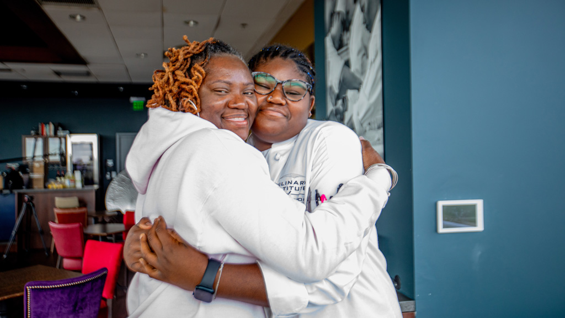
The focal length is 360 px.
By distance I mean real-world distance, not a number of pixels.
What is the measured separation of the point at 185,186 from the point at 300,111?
2.18 feet

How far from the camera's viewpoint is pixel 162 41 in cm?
584

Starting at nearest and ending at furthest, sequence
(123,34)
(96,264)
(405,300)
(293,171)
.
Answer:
(293,171) → (405,300) → (96,264) → (123,34)

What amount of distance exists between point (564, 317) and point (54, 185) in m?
8.97

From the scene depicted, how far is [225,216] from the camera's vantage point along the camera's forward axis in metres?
0.80

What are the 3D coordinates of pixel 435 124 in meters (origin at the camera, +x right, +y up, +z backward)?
(0.72, 0.16, -1.71)

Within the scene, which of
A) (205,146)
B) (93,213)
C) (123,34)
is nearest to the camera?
(205,146)

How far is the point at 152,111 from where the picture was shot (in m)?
1.03

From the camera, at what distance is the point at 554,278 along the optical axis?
179 cm

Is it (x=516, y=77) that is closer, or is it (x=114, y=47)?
(x=516, y=77)

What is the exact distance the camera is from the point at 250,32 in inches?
215

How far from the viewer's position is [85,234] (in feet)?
18.3

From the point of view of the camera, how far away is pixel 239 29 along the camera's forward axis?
5336 mm

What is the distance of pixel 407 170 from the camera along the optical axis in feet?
5.68

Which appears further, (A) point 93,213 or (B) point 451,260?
(A) point 93,213

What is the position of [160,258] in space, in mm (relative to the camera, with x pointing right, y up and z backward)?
(-284, -231, -845)

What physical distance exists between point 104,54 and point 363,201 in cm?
686

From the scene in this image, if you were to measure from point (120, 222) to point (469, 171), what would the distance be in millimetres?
6378

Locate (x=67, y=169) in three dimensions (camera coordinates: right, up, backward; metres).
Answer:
(-5.64, -0.28, -9.52)

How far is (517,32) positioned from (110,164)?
9.98 meters

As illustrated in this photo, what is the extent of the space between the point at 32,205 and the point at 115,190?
2.45 metres

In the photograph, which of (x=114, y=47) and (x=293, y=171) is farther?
(x=114, y=47)

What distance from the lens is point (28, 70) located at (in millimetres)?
7664
